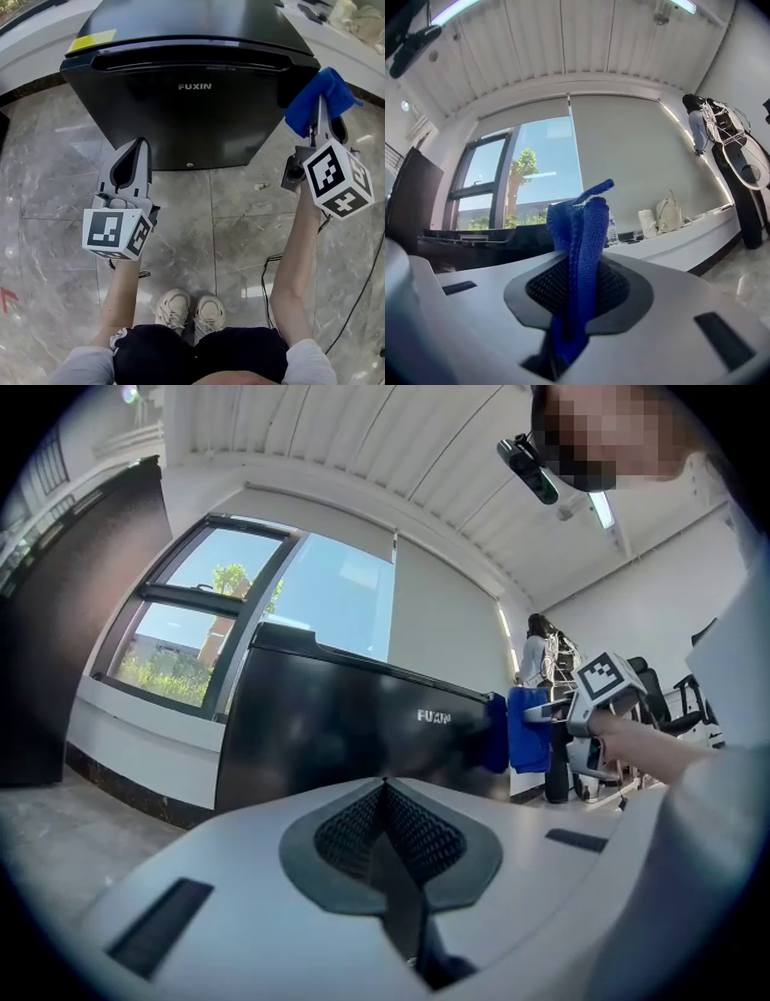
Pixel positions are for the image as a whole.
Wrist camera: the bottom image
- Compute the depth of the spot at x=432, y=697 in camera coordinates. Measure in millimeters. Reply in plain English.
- That's 211 mm.
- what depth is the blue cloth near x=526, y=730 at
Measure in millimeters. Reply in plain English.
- Around 260 mm.
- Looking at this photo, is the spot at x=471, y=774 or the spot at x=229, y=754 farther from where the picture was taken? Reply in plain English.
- Looks like the spot at x=471, y=774.
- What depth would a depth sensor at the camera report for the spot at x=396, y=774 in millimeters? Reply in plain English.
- It's roughly 169 mm from the lens.
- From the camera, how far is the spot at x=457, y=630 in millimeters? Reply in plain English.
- I'd say 1585 mm.
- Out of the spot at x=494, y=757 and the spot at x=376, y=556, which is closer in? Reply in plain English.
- The nearer one is the spot at x=494, y=757.
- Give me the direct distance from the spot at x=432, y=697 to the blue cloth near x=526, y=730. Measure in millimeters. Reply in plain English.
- roughly 203 mm
